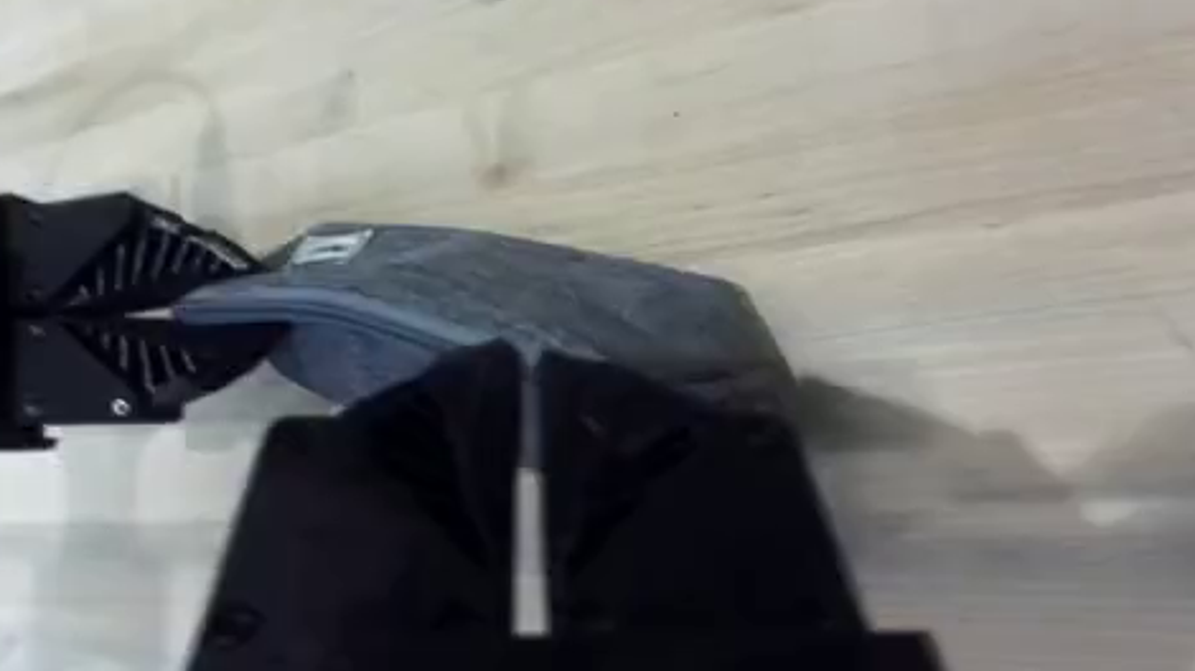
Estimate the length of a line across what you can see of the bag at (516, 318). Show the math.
Actual size ≈ 21.9 cm
Edges: (174, 310), (766, 324)
Apparent size = √((766 − 174)² + (324 − 310)²) = 592 px
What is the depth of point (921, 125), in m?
0.32
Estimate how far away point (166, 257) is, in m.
0.36
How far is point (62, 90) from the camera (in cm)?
57.5
